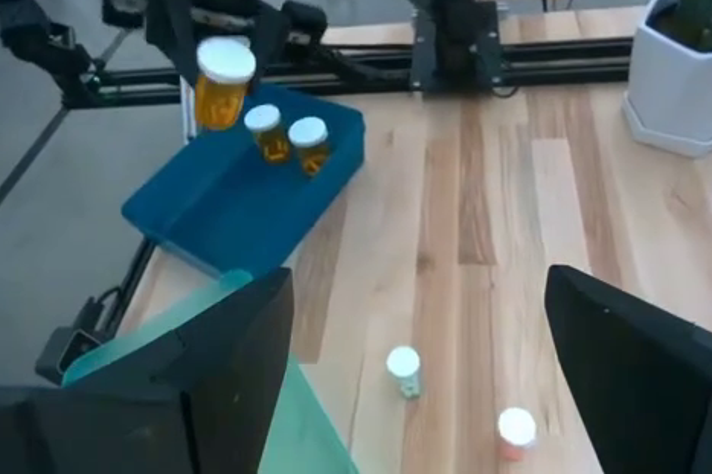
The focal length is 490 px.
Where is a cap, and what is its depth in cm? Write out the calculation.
Pixel: (224, 57)
Edge pixels: (197, 60), (255, 60)
Size in pixels = 255 − 197 = 58 px
True size ≈ 4.5 cm
Depth = focal length × true size ÷ size in pixels = 490 × 4.5 ÷ 58 = 38.0 cm
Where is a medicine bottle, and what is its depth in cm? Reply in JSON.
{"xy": [307, 131], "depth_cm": 59.7}
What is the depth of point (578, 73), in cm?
68.3
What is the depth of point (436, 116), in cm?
68.9
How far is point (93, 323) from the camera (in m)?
0.516
